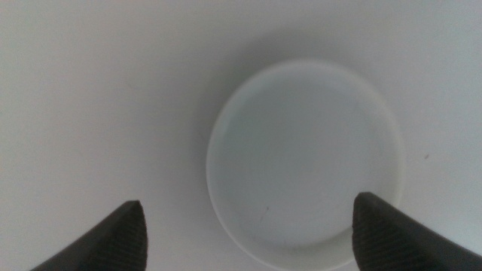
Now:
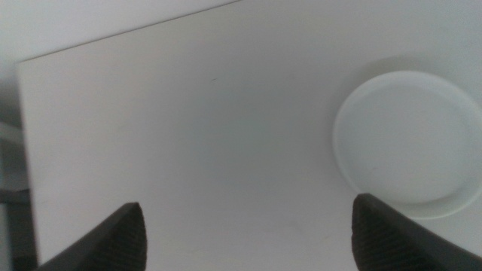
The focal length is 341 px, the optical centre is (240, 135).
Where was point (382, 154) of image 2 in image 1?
[274, 188]
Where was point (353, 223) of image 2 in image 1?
on the gripper
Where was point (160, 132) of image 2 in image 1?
out of view
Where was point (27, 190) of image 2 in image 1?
out of view
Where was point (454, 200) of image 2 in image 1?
hidden
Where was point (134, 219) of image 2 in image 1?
on the gripper
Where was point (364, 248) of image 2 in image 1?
on the gripper
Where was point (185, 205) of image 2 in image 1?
out of view
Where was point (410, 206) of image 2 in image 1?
[316, 252]
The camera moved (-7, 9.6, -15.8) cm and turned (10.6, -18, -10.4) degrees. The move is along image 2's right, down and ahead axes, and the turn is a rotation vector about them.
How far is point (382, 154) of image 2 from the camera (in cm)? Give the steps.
Match in image 1: (274, 188)
Lens distortion: small
Without the rotation = (274, 188) rotated by (-10.6, 18, 10.4) degrees = (376, 280)
Shift in y = 280 − 154 = 126 px
Pixels from centre = 280 − 135 = 145 px
Depth = (focal length × move down − pixels from centre × move ahead) ÷ shift = (341 × 9.6 − 145 × (-15.8)) ÷ 126 = (3273.6 − (-2291)) ÷ 126 = 5564.6 ÷ 126 = 44.2 cm
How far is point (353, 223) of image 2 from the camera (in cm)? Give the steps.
Match in image 1: it moves with the camera, so can't triangulate
Depth by eye ≈ 11.7 cm
